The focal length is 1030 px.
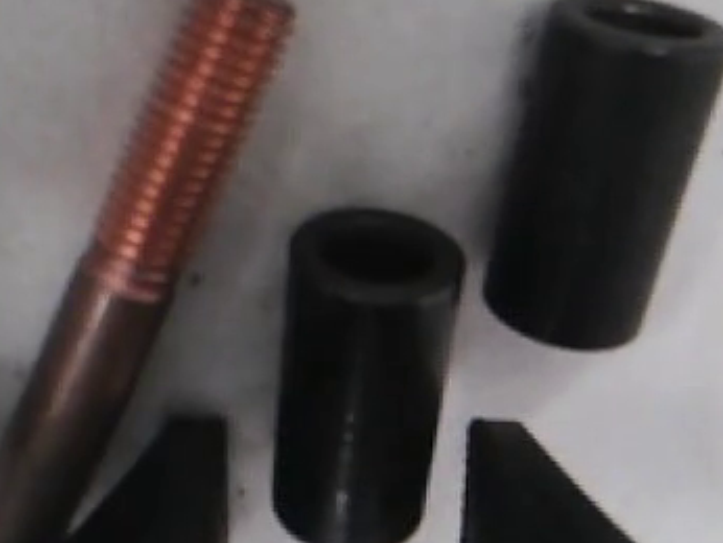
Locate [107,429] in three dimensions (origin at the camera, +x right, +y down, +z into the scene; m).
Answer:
(-0.024, 0.015, 0.097)

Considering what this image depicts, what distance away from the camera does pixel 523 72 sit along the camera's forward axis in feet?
0.34

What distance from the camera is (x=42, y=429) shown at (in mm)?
92

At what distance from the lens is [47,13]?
84 mm

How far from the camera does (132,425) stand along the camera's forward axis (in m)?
0.11

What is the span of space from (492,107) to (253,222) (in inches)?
1.06

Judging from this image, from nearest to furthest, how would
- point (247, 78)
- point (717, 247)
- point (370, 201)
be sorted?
point (247, 78), point (370, 201), point (717, 247)

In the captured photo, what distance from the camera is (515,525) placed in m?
0.09

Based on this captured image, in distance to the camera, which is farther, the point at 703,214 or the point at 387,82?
the point at 703,214

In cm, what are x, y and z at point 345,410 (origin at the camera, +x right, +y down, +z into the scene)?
(-0.2, 1.3, 9.9)

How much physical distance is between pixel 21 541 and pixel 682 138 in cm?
7.2

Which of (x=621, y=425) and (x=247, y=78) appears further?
(x=621, y=425)

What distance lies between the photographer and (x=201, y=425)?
11.2 cm

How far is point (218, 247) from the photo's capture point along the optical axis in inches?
4.03

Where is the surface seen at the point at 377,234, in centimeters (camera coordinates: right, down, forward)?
(0.2, -0.4, 10.2)

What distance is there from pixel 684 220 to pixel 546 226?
2.9cm

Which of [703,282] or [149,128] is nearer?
[149,128]

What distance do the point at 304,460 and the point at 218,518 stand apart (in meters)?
0.01

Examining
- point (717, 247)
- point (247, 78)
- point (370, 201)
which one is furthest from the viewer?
point (717, 247)

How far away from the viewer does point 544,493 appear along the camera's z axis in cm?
9.8

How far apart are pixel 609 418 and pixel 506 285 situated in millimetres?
39

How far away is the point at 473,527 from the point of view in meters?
0.11
